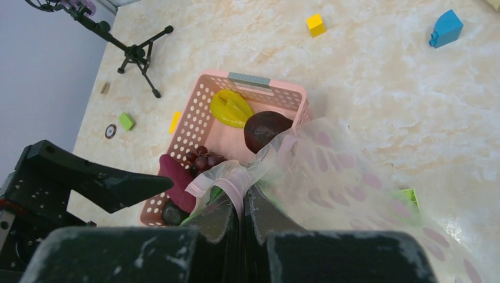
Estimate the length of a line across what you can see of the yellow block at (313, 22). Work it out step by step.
Physical span ≈ 3.4 cm
Endpoints: (311, 16), (319, 34)
Span in pixels = √((319 − 311)² + (34 − 16)²) = 20 px
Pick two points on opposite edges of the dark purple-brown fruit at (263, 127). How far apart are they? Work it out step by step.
Physical span ≈ 6.9 cm
Endpoints: (245, 141), (281, 114)
Span in pixels = √((281 − 245)² + (141 − 114)²) = 45 px
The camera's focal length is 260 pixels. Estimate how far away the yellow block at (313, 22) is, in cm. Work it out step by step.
Depth = focal length × physical span / span in pixels = 260 × 3.4 / 20 = 44.2 cm
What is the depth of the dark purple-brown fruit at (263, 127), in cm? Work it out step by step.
Depth = focal length × physical span / span in pixels = 260 × 6.9 / 45 = 39.9 cm
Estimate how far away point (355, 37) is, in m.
0.43
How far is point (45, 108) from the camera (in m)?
0.70
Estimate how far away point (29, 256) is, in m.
0.19
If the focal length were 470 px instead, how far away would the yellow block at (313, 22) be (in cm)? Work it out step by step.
Depth = focal length × physical span / span in pixels = 470 × 3.4 / 20 = 79.9 cm
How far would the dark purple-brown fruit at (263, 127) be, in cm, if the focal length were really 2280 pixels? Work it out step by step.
Depth = focal length × physical span / span in pixels = 2280 × 6.9 / 45 = 349.6 cm
